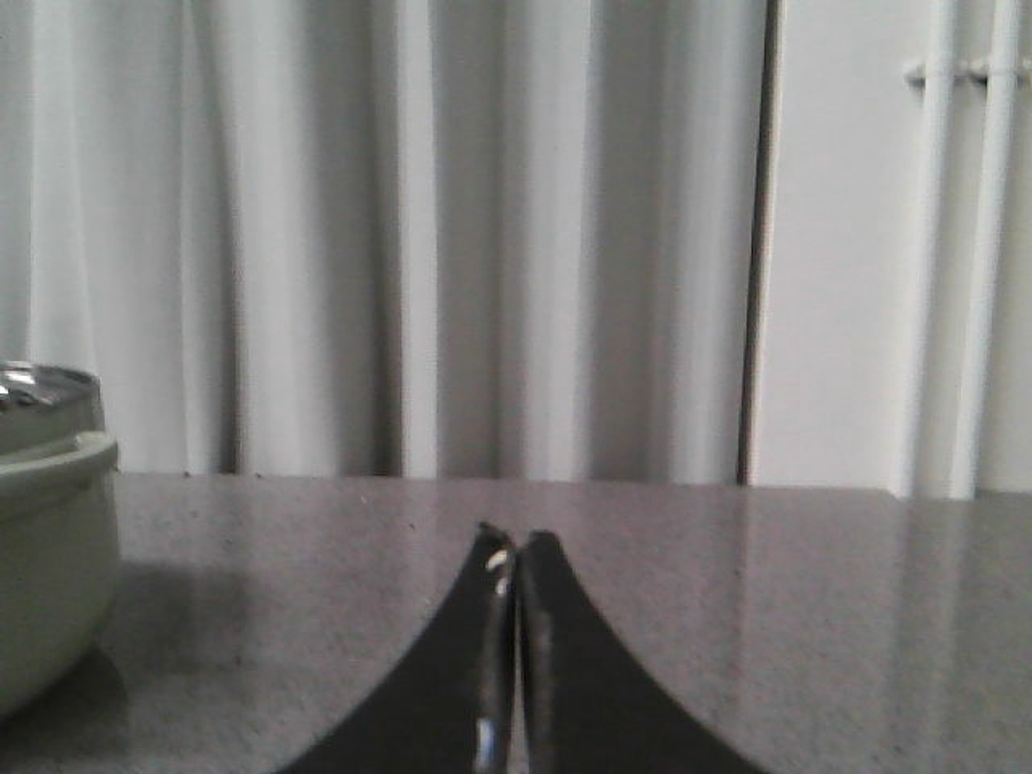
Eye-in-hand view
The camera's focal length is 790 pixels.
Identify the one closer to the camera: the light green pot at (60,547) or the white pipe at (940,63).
the light green pot
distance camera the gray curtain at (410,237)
approx. 69.0cm
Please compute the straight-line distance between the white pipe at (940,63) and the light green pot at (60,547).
approx. 69.1cm
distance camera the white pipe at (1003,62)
approx. 63.1cm
